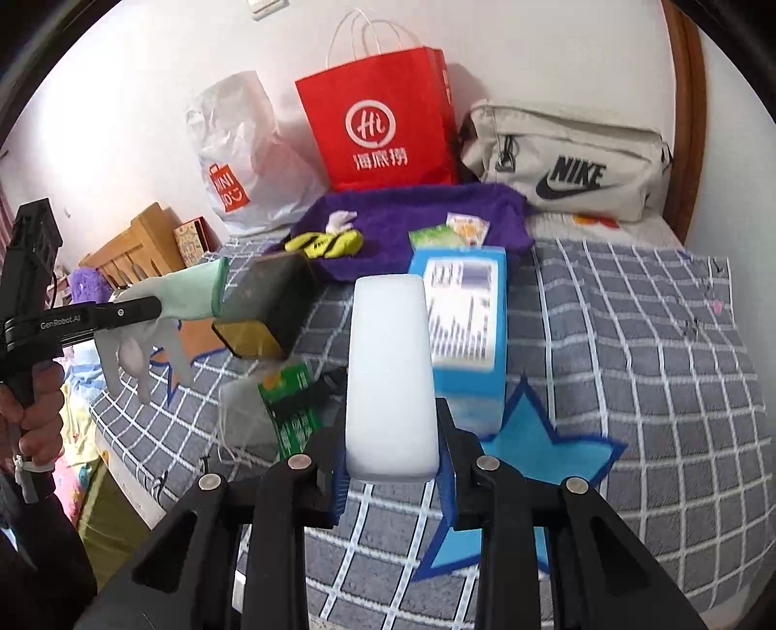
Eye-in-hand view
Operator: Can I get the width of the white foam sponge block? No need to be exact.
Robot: Approx. 1 inch.
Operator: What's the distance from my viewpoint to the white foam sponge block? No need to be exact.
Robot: Approx. 4 inches.
